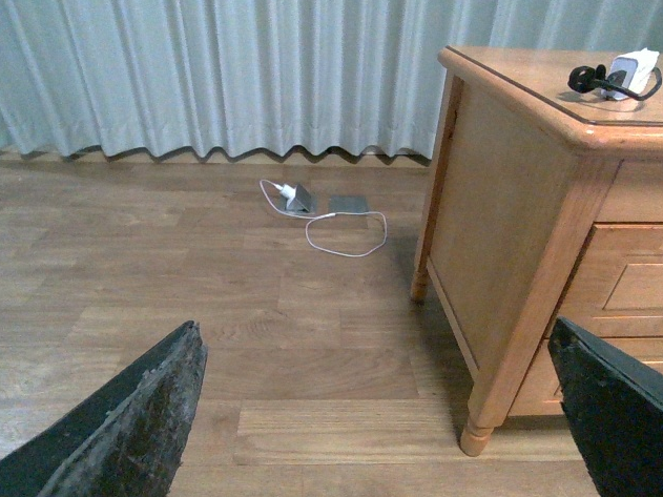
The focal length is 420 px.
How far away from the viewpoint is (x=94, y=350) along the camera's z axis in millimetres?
805

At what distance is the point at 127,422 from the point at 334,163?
1.618 m

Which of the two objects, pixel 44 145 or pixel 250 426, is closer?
pixel 250 426

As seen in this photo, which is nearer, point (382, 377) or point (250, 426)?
point (250, 426)

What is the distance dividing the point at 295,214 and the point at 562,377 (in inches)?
47.27

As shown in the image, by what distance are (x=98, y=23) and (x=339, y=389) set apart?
1347mm

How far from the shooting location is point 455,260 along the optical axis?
0.697m

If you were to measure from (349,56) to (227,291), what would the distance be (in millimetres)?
948

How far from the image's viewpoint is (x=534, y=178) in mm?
425

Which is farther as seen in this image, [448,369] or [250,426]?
[448,369]

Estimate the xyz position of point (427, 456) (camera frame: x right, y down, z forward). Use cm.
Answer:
(14.7, 32.1, 63.9)

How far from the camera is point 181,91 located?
145.7 cm

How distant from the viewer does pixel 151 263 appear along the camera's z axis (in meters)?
1.043

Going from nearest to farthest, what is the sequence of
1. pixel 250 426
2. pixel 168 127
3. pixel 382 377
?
1. pixel 250 426
2. pixel 382 377
3. pixel 168 127

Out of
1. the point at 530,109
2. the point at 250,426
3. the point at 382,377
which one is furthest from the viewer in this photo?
the point at 382,377

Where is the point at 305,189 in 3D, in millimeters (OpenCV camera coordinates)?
(-86, -193, 1381)

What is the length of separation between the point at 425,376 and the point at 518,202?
42.7 cm

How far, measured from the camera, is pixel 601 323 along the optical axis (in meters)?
0.467

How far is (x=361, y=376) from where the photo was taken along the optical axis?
30.37 inches

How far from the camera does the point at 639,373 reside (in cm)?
7.9

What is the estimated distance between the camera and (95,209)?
1253mm

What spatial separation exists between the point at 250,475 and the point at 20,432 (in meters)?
0.382

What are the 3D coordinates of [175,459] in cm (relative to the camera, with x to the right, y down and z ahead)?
(-3.4, 4.6, 8.9)
